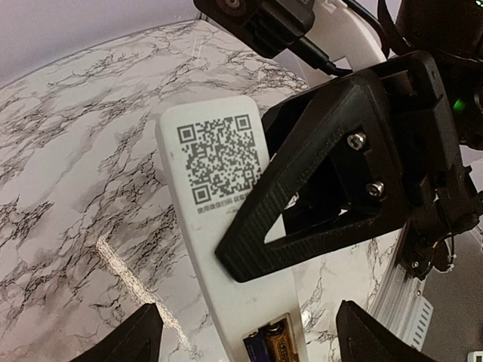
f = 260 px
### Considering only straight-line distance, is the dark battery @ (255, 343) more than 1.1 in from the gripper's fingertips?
no

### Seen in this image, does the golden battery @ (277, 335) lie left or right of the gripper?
right

